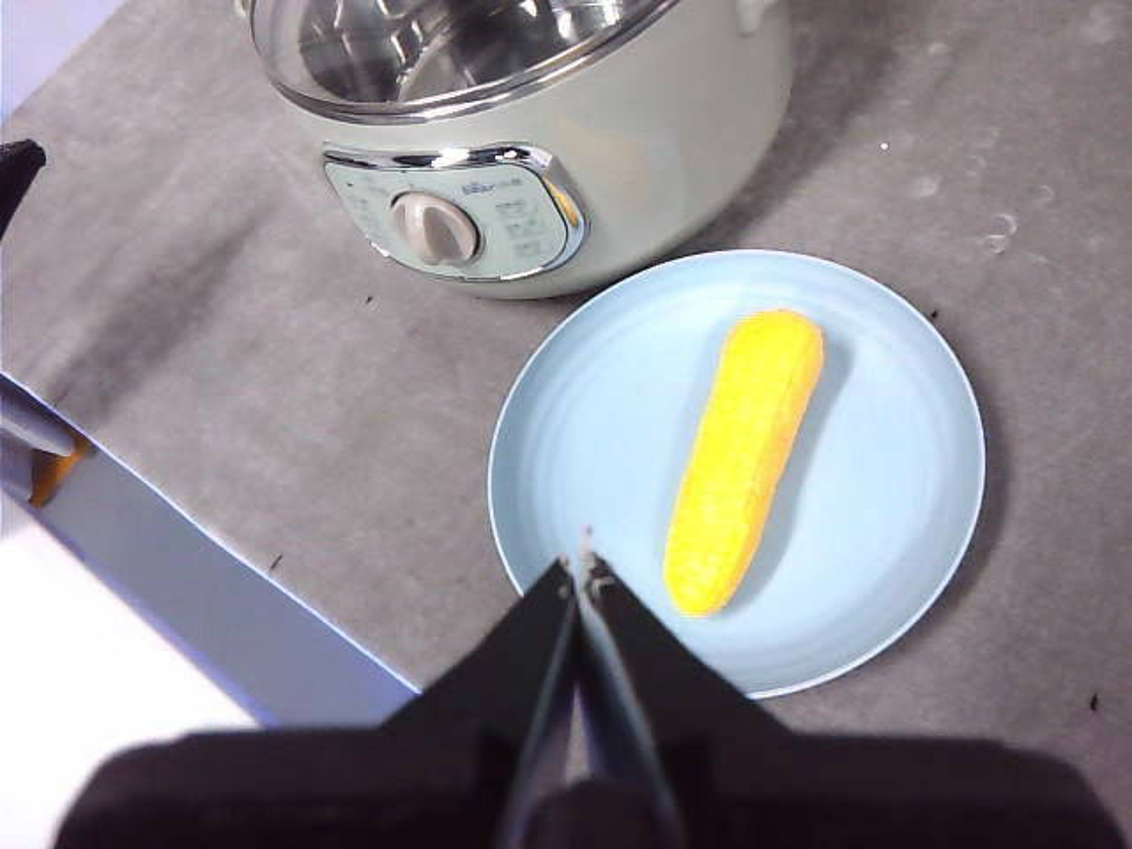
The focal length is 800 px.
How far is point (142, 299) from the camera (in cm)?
52.4
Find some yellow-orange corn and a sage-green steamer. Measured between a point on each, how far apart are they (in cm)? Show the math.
Yellow-orange corn: at (743, 453), depth ≈ 30.7 cm
Sage-green steamer: at (533, 124), depth ≈ 31.0 cm
Difference in the image plane ≈ 15.1 cm
Depth difference = 31.0 - 30.7 = 0.3 cm
Straight-line distance = √(difference in the image plane² + depth difference²) = √(15.1² + 0.3²) = 15.1 cm
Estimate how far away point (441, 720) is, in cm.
8.0
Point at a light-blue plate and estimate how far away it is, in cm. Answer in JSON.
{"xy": [902, 444], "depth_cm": 32.6}
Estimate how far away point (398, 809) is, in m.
0.053
